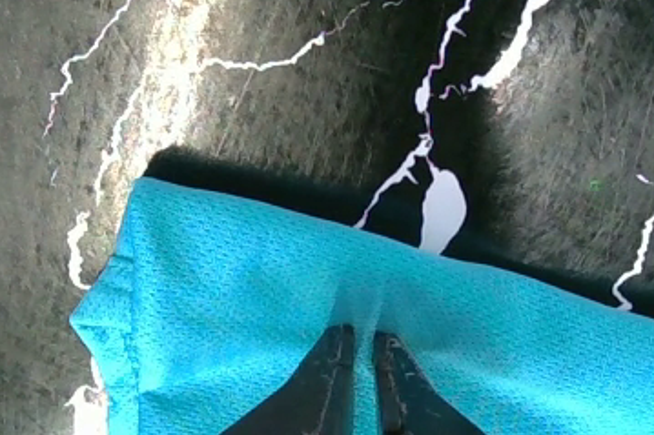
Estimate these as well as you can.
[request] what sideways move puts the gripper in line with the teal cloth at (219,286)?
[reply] Left 28 mm.
